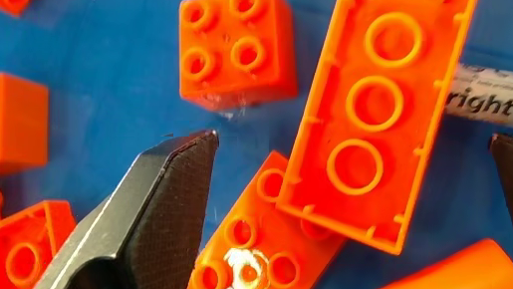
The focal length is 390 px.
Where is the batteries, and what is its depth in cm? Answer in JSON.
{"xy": [497, 97], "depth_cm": 9.7}
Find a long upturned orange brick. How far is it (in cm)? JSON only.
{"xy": [381, 106], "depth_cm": 9.1}
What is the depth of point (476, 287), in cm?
8.1
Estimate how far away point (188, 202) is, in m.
0.081
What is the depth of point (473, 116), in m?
0.100
